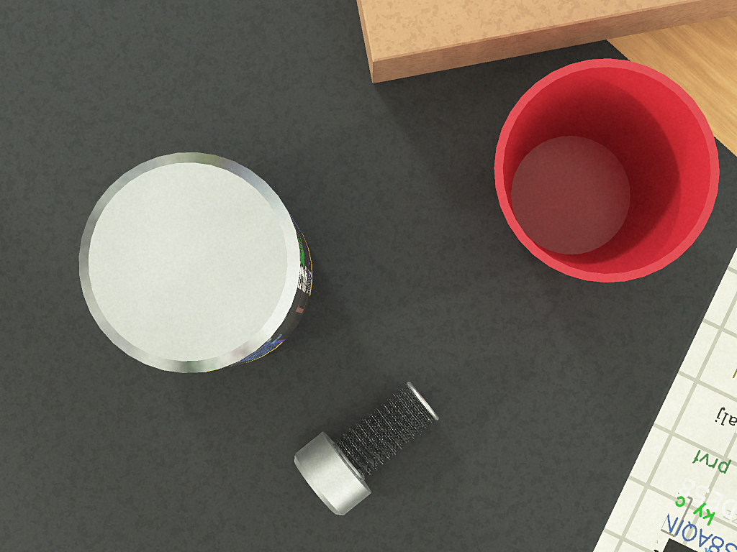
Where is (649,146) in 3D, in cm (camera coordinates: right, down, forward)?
(10.8, -4.9, 53.2)

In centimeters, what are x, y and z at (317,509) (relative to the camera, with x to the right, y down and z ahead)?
(-2.1, 9.5, 56.5)

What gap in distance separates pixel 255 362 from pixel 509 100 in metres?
0.150

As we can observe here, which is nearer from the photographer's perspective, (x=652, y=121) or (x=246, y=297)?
(x=246, y=297)

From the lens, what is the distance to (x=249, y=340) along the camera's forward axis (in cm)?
45.9

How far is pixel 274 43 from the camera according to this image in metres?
0.574

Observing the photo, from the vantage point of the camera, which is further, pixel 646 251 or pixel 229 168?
pixel 646 251

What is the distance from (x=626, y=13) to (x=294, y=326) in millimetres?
176

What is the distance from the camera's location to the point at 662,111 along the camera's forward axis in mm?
501

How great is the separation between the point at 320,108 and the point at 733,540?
0.958 meters

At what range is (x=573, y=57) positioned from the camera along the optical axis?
0.573 metres

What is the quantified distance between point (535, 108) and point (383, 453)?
147mm

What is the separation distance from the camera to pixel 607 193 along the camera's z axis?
0.567m

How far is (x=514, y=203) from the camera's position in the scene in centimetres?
56.7

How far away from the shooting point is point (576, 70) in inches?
19.01

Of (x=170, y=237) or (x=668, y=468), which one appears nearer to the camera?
(x=170, y=237)

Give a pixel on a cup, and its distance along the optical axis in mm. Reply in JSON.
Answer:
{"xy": [607, 170], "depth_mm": 567}

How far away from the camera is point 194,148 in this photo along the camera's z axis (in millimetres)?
572
